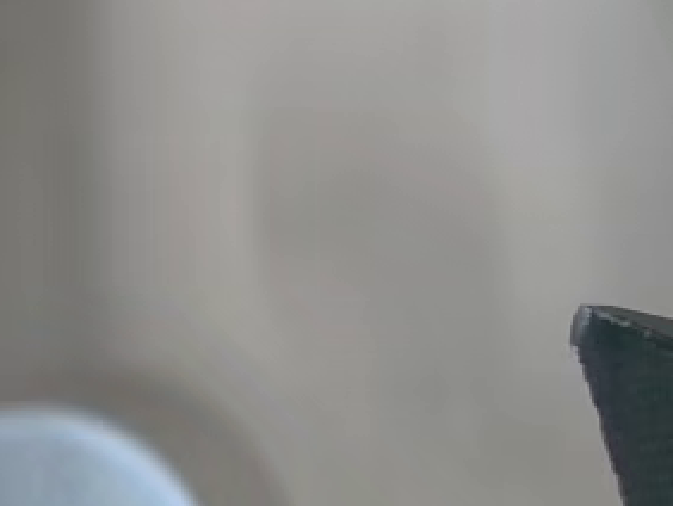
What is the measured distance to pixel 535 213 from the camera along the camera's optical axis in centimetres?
15.9

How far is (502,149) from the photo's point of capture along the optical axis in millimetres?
163

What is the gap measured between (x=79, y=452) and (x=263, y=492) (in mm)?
28

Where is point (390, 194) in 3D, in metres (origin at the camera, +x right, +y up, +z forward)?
(0.008, 0.010, 0.158)

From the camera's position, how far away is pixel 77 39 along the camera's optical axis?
162mm

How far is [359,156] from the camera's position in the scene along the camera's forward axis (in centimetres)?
16.0

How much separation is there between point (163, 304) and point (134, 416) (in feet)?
0.061

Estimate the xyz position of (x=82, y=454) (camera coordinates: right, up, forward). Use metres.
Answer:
(-0.038, -0.030, 0.138)

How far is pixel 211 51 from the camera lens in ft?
0.538

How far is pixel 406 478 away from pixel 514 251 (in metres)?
0.041

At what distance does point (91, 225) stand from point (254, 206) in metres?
0.027

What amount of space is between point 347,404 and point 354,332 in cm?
1.1

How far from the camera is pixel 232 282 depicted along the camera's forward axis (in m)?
0.151

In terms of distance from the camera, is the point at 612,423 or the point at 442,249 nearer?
the point at 612,423

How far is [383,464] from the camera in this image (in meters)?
0.143

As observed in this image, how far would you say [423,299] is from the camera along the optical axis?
0.152m

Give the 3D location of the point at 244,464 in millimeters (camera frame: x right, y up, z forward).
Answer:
(-14, -32, 142)

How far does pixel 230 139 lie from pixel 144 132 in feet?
0.048

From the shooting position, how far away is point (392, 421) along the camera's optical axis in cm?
14.5
